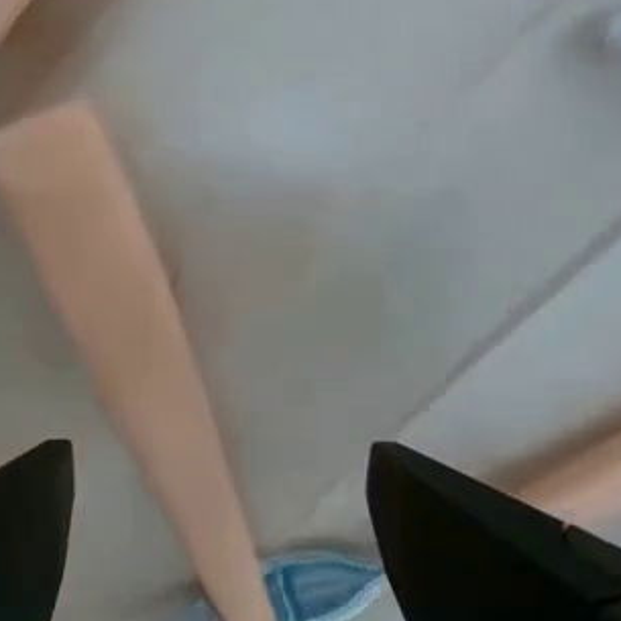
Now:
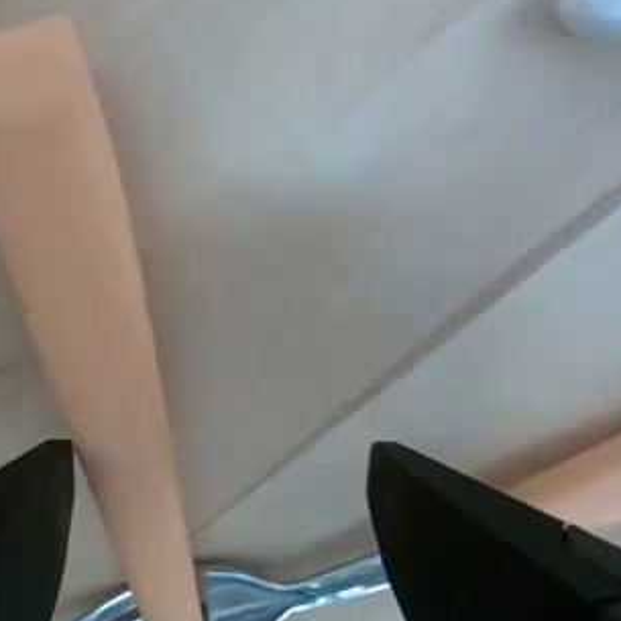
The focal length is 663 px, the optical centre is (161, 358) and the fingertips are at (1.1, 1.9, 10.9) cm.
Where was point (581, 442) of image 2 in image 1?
[616, 425]
